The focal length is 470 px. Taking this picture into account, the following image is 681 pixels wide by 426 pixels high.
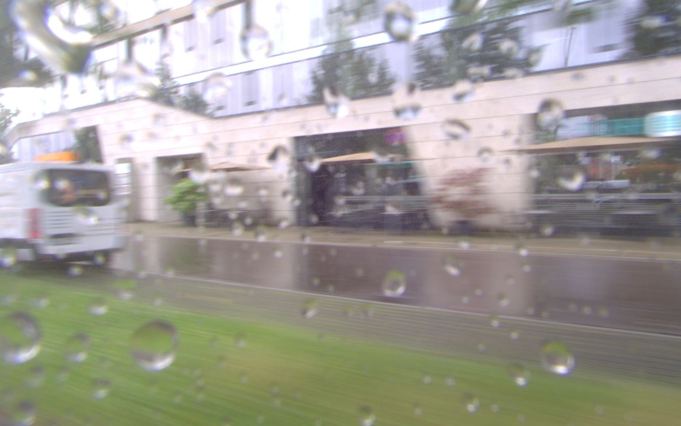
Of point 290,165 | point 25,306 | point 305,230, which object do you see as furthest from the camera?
point 290,165

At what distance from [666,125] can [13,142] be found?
131ft

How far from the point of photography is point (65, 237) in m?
10.1

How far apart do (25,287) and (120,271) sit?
3.78 m

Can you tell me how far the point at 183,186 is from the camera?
22.8 metres

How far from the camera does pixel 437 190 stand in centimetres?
1477

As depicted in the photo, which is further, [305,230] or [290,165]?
[290,165]

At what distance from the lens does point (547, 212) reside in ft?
48.8

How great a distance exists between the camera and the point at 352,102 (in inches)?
732

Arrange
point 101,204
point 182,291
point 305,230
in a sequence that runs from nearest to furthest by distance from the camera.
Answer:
point 182,291 < point 101,204 < point 305,230

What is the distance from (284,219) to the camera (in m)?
20.8

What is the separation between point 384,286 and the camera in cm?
843

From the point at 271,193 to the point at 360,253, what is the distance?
9.63 metres

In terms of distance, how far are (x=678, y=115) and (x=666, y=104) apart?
0.47 meters

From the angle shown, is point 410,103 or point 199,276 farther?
point 410,103

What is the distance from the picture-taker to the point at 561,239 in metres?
13.4

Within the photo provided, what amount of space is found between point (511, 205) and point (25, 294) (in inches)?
519

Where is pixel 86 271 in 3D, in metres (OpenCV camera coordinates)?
(-5.61, 1.23, 10.76)

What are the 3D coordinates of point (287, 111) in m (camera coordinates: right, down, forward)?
(-2.27, -4.20, 20.44)

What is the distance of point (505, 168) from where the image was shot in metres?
15.4

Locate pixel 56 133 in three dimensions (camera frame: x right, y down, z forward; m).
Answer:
(-18.46, -5.00, 31.51)

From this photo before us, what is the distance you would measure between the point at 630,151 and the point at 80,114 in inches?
1176

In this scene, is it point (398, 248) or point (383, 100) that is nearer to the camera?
point (398, 248)
